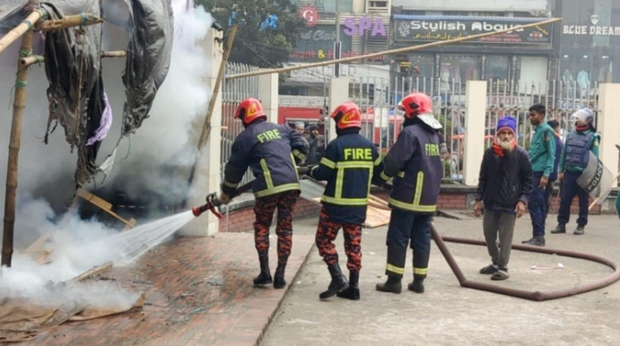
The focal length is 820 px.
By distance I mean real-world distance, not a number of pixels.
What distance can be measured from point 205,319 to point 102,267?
181cm

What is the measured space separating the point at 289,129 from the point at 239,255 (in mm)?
1895

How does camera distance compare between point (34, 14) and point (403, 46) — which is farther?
point (403, 46)

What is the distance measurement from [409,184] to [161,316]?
8.58 feet

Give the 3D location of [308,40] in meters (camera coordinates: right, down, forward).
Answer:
(-0.12, -8.53, 53.06)

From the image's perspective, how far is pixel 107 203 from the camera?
29.0 ft

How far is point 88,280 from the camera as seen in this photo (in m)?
7.16

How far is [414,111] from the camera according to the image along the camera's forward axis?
25.1ft

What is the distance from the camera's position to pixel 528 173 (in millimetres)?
8398

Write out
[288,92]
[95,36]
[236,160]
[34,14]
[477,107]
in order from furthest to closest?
[288,92] > [477,107] > [236,160] > [95,36] > [34,14]

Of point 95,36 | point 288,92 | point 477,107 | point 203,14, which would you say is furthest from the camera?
point 288,92

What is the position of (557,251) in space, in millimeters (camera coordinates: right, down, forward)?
(3009, 954, 10000)

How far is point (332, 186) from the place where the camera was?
23.6ft

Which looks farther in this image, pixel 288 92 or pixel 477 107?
pixel 288 92

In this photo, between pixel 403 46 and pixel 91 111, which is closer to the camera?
pixel 91 111

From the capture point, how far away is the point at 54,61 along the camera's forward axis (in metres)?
5.34

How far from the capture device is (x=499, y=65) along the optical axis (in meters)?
55.1

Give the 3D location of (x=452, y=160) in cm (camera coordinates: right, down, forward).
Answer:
(273, -25, 1573)

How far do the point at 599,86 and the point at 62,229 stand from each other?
11.2m

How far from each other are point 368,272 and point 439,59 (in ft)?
143

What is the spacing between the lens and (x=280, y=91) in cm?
4831

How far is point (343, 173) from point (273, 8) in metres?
34.3

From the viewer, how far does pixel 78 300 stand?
20.5ft
